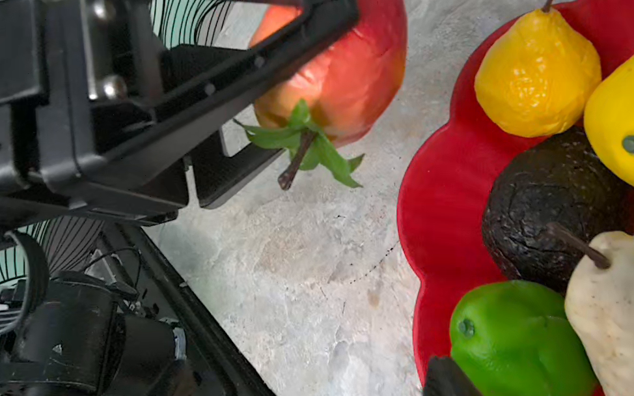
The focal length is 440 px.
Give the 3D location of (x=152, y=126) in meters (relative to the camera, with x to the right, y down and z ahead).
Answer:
(-0.041, -0.017, 0.108)

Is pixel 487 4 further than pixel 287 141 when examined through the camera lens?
Yes

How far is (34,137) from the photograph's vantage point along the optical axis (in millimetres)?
106

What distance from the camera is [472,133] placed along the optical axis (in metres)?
0.255

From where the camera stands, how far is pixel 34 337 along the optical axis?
1.063 ft

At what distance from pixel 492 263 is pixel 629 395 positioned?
95 millimetres

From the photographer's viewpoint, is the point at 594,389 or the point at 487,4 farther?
the point at 487,4

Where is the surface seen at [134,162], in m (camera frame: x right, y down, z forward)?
(-0.045, -0.009, 0.108)

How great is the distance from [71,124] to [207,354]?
1.121 ft

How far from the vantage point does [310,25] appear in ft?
0.384

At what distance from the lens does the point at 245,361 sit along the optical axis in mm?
391

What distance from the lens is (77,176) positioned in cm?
10.2

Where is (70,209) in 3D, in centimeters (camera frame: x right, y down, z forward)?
(-7.1, 0.2, 12.6)

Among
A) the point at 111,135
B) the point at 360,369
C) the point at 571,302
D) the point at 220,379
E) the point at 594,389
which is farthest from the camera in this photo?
the point at 220,379

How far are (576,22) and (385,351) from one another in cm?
21.4

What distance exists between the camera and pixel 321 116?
0.422 feet

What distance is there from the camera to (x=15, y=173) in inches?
4.00

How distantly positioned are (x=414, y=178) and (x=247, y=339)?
0.691 ft

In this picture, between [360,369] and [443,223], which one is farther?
[360,369]

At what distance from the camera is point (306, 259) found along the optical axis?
0.372 metres

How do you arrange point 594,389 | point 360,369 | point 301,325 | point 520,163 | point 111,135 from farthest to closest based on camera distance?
1. point 301,325
2. point 360,369
3. point 520,163
4. point 594,389
5. point 111,135

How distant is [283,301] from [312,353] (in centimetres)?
5.0

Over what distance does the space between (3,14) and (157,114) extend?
47mm
